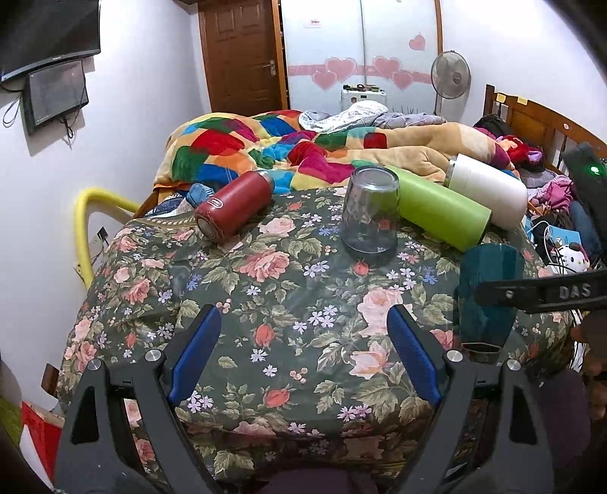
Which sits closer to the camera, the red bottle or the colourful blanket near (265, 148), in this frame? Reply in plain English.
The red bottle is in front.
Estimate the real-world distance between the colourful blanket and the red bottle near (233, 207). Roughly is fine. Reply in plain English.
~59 centimeters
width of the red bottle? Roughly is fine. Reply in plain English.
About 6 centimeters, judging by the image.
